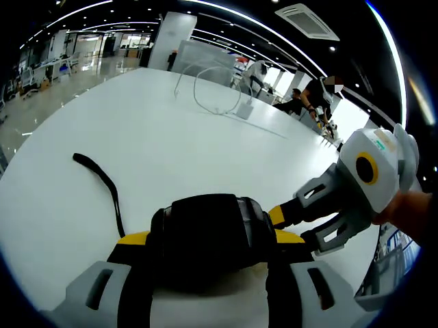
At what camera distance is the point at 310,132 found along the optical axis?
1061 mm

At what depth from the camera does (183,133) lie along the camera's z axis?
0.282 metres

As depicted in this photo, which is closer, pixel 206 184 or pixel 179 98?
pixel 206 184

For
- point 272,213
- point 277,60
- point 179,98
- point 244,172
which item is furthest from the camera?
point 277,60

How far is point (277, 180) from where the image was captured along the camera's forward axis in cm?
28.0

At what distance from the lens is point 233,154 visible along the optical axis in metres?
0.287

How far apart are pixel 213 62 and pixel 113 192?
1.203m

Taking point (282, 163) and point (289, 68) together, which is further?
point (289, 68)

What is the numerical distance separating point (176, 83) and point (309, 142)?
78.1 cm

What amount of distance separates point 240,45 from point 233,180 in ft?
22.168

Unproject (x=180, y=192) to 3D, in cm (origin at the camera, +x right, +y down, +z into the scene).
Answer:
(-4.4, 3.3, 17.8)

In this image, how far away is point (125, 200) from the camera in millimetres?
139

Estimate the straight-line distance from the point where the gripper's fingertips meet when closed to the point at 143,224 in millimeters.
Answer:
79

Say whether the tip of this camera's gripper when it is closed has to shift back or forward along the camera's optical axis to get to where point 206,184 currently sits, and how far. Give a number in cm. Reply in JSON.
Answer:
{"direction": "forward", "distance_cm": 9.0}

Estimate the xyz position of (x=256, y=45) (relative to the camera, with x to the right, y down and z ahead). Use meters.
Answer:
(1.723, -4.959, 4.198)

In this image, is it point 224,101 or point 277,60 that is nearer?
point 224,101

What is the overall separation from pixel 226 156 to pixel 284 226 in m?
0.170

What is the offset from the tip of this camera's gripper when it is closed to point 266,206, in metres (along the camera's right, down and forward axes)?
(0.077, 0.004, 0.097)

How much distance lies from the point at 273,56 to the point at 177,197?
22.537 ft

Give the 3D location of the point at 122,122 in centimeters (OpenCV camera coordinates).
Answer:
(-18.3, -8.8, 23.7)

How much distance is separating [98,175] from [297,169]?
43.8 centimetres

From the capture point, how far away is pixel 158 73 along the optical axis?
67.1cm

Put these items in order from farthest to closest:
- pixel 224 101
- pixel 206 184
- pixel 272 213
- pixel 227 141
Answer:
1. pixel 224 101
2. pixel 227 141
3. pixel 206 184
4. pixel 272 213

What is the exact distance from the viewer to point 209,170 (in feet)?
0.750

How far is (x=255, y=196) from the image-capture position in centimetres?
22.2

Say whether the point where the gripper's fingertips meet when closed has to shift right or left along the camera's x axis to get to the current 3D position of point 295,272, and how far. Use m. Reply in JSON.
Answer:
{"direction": "right", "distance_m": 0.037}

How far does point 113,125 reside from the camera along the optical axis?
22.2 centimetres
